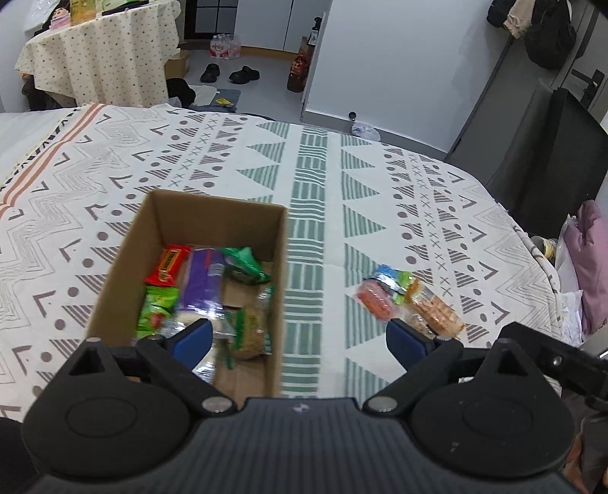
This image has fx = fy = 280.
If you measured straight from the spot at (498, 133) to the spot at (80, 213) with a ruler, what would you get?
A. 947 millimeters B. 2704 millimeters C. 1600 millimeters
C
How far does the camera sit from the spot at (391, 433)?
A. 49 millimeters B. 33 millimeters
A
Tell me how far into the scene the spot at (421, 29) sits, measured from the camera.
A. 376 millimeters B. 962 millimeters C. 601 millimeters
B
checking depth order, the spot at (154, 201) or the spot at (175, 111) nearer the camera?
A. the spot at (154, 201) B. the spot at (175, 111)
A
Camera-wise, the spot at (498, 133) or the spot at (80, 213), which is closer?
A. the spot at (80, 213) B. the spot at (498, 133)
A
